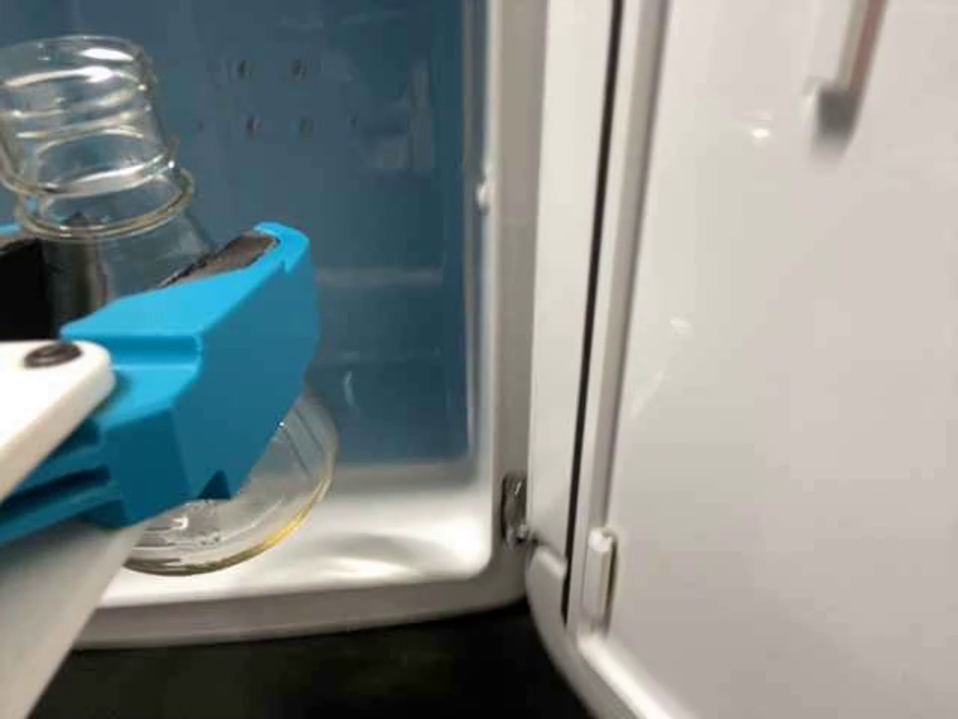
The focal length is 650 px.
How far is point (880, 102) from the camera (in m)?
0.119
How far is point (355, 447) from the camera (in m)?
0.367
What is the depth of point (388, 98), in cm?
38.5
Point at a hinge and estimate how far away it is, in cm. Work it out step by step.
Pixel: (514, 525)
Edges: (510, 472), (516, 544)
Apparent span = √((516 - 510)² + (544 - 472)²) = 72 px
Real span ≈ 3.0 cm
Depth = focal length × real span / apparent span = 650 × 3.0 / 72 = 27.1 cm
